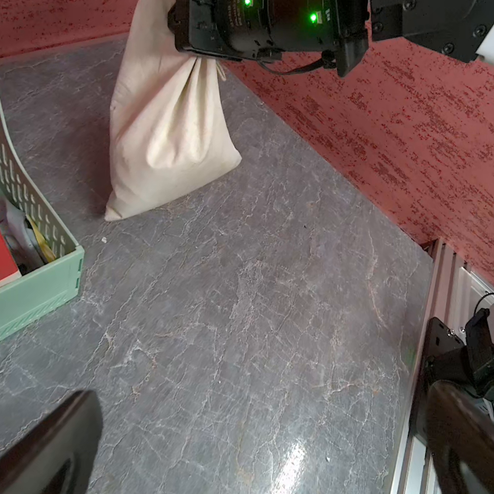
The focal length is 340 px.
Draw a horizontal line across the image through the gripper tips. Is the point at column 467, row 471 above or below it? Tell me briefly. The point at column 467, row 471 appears below the gripper tips in the image.
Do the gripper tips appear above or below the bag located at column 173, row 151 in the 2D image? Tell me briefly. In the 2D image, the gripper tips are below the bag located at column 173, row 151.
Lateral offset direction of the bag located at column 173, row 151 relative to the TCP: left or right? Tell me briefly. left
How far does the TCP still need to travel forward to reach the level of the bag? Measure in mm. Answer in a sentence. The bag is 261 millimetres ahead.
